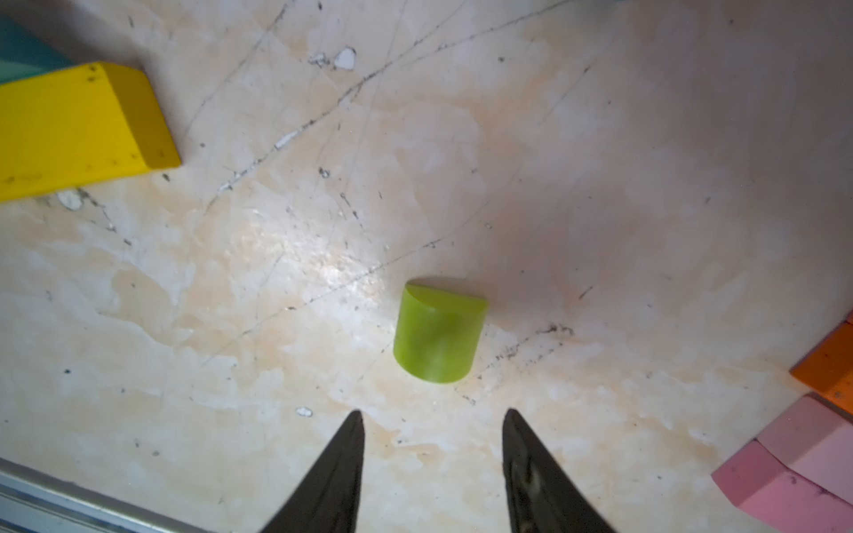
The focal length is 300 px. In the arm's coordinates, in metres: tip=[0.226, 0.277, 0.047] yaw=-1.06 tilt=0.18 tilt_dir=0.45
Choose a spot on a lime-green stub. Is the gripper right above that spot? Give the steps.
Lime-green stub: pixel (440, 323)
Spot straight below the gripper: (428, 381)
Gap right in the picture ≈ 0.004 m
Gap up in the picture ≈ 0.024 m
Picture right, in the arm's axes = (cos(yaw), sin(yaw)) = (cos(-1.06), sin(-1.06)) = (0.489, -0.872)
Picture up, in the arm's axes = (-sin(yaw), cos(yaw)) = (0.872, 0.489)
Move = gap right × picture right + gap up × picture up = 0.004 × (0.489, -0.872) + 0.024 × (0.872, 0.489) = (0.023, 0.008) m
Target = tip + move = (0.226, 0.277) + (0.023, 0.008) = (0.249, 0.285) m
Distance to move = √(0.023² + 0.008²) = 0.024 m
Lined up (within 0.02 m)? 0.024 ≥ 0.02, so no
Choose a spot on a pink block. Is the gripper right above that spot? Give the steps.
Pink block: pixel (768, 491)
Spot straight below the gripper: (428, 381)
Gap right in the picture ≈ 0.158 m
Gap up in the picture ≈ -0.058 m
Picture right, in the arm's axes = (cos(yaw), sin(yaw)) = (cos(-1.06), sin(-1.06)) = (0.489, -0.872)
Picture up, in the arm's axes = (-sin(yaw), cos(yaw)) = (0.872, 0.489)
Move = gap right × picture right + gap up × picture up = 0.158 × (0.489, -0.872) + (-0.058) × (0.872, 0.489) = (0.027, -0.166) m
Target = tip + move = (0.226, 0.277) + (0.027, -0.166) = (0.253, 0.111) m
Distance to move = √(0.027² + (-0.166)²) = 0.168 m
Lined up (within 0.02 m)? 0.168 ≥ 0.02, so no
